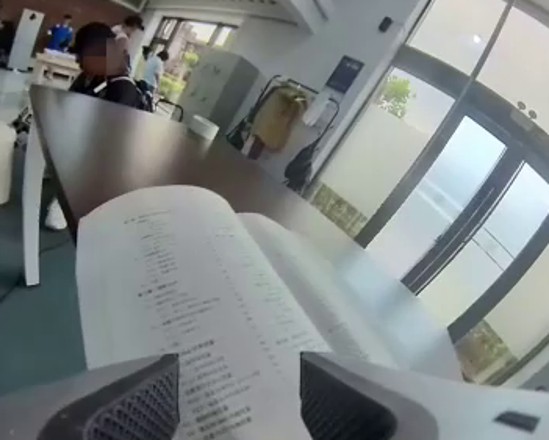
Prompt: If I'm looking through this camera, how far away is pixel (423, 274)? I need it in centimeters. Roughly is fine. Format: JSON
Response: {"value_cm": 248}

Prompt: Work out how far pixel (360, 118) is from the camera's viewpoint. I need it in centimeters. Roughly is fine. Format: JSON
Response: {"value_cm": 281}

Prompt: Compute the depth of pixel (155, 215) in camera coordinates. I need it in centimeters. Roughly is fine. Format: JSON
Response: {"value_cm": 19}

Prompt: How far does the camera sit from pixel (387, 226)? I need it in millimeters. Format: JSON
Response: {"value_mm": 2697}

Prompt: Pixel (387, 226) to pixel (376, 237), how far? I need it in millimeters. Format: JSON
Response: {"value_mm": 181}

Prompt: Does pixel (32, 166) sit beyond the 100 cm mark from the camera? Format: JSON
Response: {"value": false}

